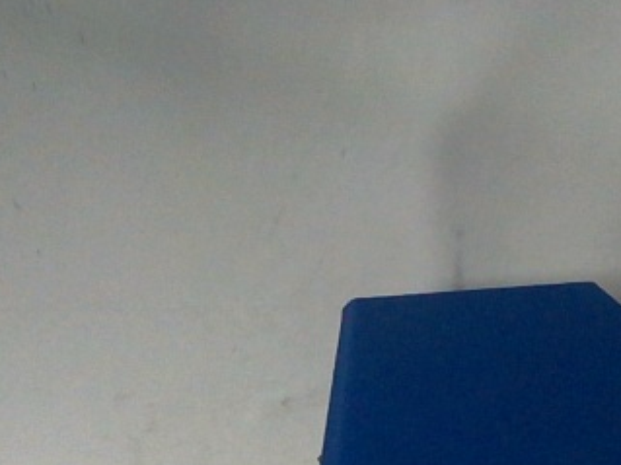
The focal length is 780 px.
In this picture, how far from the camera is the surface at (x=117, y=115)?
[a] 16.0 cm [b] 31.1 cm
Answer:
[a]
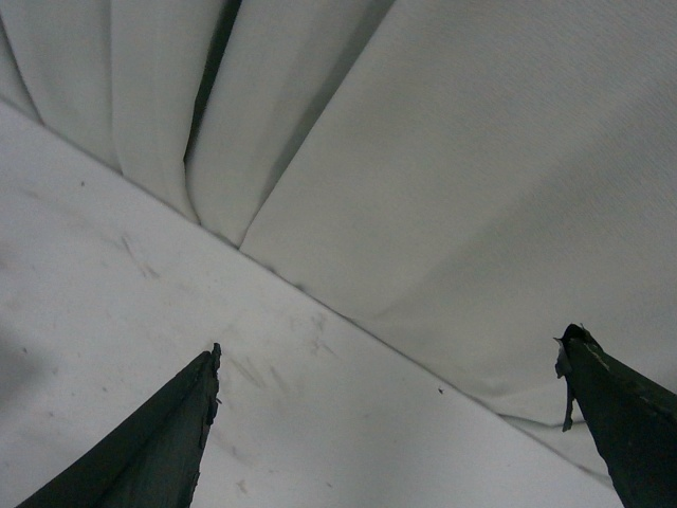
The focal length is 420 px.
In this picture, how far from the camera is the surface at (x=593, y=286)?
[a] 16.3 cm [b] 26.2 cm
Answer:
[b]
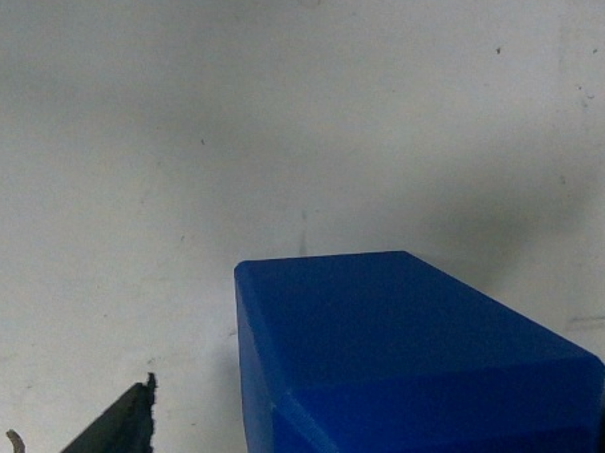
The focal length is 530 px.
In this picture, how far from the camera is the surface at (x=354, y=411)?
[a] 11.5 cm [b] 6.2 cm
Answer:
[b]
